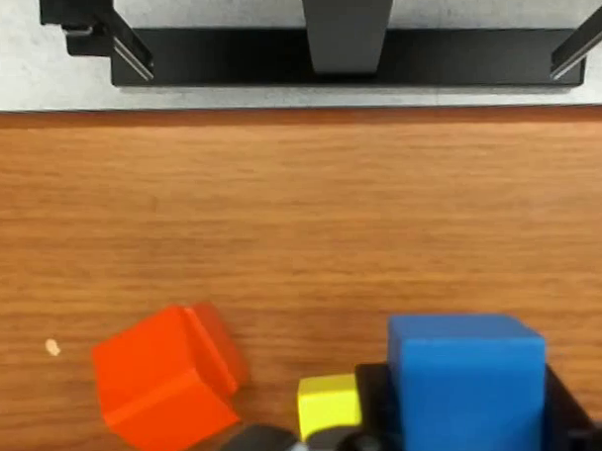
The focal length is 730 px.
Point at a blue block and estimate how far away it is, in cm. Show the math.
Location: (468, 400)
Edge pixels: (397, 398), (546, 398)
Size in the image = 546 - 397 = 149 px
Physical size: about 3.1 cm
Depth = focal length * physical size / size in the image = 730 * 3.1 / 149 = 15.2 cm
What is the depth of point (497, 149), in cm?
23.2
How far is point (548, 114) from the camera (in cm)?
23.1
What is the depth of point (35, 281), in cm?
23.9
